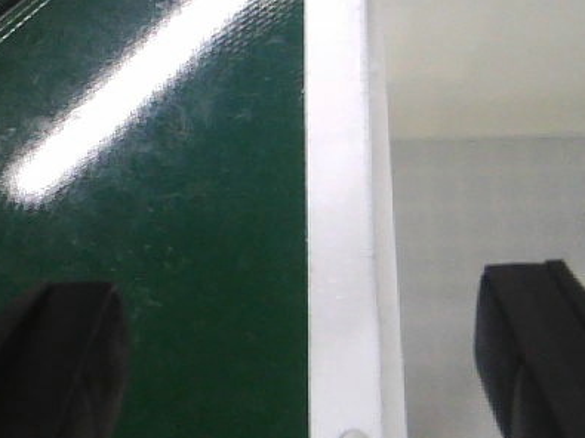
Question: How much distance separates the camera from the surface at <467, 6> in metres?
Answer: 0.233m

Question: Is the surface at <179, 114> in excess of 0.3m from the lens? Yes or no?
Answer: yes

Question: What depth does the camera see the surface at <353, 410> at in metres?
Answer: 0.148m

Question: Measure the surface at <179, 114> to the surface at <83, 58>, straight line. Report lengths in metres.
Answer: 0.067m

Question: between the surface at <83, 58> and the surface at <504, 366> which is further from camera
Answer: the surface at <83, 58>

